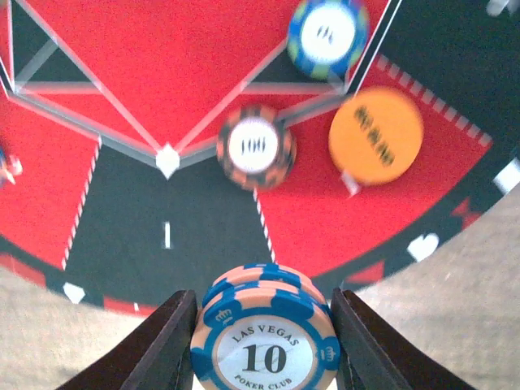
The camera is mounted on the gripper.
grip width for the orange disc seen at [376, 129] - 48mm
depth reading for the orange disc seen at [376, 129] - 170mm
